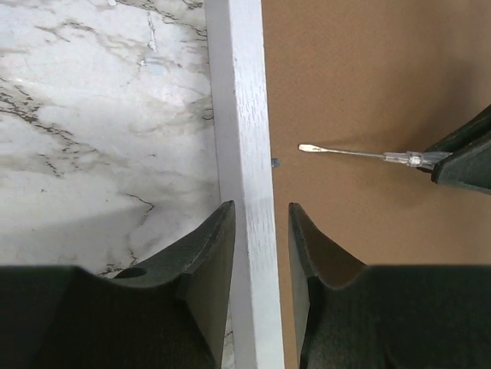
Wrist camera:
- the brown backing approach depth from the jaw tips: 5.1 inches
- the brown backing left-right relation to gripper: right
